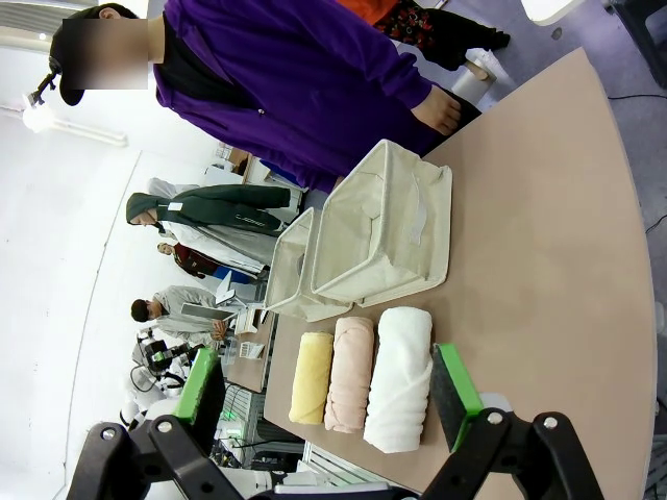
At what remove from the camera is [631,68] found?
3.404ft

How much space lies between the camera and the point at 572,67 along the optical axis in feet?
1.350

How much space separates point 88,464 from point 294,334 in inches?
42.50

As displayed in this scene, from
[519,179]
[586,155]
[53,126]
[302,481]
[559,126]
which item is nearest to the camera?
[586,155]

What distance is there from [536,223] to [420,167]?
24.2cm

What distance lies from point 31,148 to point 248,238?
4.999m

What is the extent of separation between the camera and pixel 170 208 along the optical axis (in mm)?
2152

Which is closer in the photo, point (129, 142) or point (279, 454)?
point (279, 454)

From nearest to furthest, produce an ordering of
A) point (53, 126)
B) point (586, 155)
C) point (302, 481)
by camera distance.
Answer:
point (586, 155) → point (302, 481) → point (53, 126)

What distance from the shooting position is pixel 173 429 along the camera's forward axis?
90 millimetres

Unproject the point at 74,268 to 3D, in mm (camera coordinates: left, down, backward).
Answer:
(3781, 147, -4580)

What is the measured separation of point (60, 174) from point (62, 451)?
160.02 inches

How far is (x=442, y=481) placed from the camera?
75 millimetres

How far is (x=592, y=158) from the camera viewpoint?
36.7 cm

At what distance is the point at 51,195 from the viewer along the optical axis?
14.644 feet

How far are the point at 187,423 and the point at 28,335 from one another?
229.76 inches

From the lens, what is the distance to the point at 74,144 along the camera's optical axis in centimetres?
470.9

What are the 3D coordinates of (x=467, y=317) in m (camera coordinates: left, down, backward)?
(-0.186, 0.083, -0.505)

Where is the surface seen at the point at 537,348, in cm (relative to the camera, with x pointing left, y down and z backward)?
(-23.2, 10.4, -38.3)

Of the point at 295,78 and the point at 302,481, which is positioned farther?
the point at 302,481

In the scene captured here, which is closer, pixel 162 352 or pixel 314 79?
pixel 314 79

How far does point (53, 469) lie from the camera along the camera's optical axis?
3655 millimetres

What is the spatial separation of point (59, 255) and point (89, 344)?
135.3 centimetres
